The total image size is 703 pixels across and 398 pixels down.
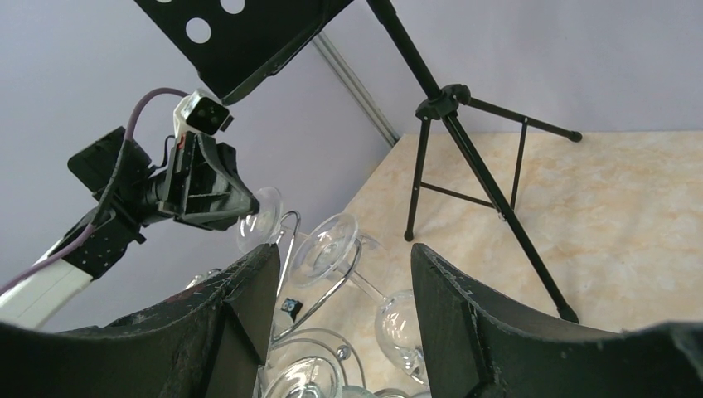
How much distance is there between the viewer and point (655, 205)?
0.482 m

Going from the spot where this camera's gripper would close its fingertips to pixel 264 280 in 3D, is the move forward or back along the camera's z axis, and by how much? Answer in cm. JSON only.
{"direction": "back", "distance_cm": 2.6}

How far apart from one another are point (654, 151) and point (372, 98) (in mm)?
651

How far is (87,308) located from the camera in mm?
733

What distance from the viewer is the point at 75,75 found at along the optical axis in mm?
671

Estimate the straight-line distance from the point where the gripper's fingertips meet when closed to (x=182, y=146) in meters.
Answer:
0.310

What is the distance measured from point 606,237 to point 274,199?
457 mm

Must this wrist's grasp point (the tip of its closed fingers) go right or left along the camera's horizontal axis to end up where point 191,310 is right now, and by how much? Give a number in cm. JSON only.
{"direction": "left", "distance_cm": 3.2}

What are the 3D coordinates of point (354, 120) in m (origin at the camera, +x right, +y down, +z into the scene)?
(0.008, -0.229, 1.020)

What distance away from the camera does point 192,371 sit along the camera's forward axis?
6.8cm

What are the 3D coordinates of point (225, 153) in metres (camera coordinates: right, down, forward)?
(-0.144, -0.055, 0.410)

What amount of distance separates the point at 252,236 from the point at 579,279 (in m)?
0.431

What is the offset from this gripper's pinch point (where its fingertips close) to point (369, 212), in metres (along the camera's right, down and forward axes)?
(0.048, 0.007, 0.744)

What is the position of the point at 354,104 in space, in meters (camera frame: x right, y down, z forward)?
(0.008, -0.273, 1.013)

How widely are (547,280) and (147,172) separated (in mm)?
504

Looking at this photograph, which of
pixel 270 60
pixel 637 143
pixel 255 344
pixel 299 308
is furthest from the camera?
pixel 299 308

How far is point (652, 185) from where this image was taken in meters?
0.503

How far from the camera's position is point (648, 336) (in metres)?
0.036

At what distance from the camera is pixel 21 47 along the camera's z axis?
0.626 m

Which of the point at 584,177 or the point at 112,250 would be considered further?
the point at 584,177

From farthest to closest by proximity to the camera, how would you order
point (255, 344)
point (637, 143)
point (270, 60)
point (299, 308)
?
point (299, 308) > point (637, 143) > point (270, 60) > point (255, 344)

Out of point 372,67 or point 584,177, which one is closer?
point 584,177

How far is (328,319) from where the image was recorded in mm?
723

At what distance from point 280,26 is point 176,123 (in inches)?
6.61

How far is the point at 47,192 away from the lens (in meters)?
0.671

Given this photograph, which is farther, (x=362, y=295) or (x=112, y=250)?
(x=362, y=295)

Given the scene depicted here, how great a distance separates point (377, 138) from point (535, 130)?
46.0cm
